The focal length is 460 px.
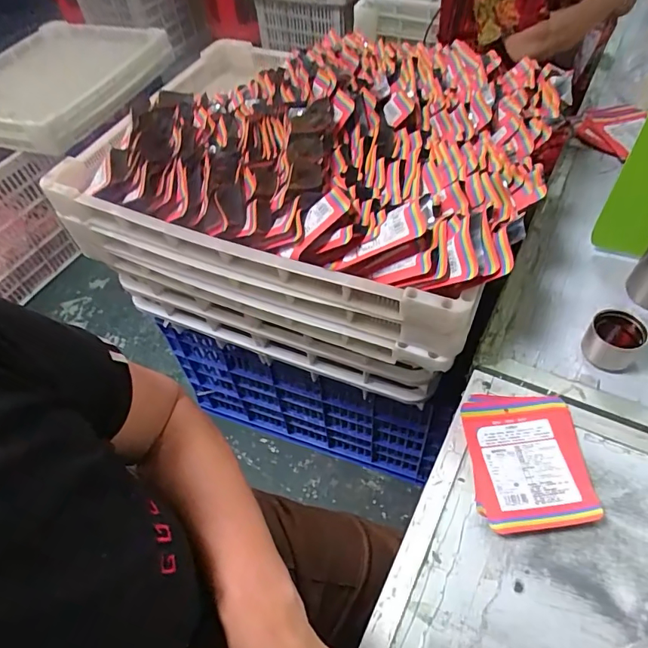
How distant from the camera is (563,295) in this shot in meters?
0.645

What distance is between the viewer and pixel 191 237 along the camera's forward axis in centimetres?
62.6

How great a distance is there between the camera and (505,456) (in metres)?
0.504

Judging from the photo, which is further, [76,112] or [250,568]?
[76,112]

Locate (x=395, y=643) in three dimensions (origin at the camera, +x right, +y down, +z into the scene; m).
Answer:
(0.065, 0.292, 0.419)

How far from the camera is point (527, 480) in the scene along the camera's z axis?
48.6 centimetres

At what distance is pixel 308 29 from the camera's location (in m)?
1.699

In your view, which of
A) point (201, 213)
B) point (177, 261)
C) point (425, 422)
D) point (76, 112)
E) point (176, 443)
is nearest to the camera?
point (176, 443)

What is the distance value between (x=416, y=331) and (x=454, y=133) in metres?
0.289

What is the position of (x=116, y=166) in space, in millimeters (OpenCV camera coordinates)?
(-304, -231, 686)

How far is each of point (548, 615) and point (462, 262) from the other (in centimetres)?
35.2

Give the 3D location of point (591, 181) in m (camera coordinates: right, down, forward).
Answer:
(0.444, -0.237, 0.769)

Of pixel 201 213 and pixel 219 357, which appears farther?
pixel 219 357

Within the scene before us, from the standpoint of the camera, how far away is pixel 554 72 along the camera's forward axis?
0.628 metres

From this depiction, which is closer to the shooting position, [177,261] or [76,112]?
[177,261]

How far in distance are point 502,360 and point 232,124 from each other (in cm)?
50.5

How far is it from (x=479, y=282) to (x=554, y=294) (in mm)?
210

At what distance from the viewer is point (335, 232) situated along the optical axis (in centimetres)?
56.0

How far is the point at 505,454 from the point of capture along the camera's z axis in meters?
0.505

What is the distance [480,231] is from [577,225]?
287 mm

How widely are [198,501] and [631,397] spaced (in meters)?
0.503

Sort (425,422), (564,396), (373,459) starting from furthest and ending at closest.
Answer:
(373,459), (425,422), (564,396)

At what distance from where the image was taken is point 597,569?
44.1 cm
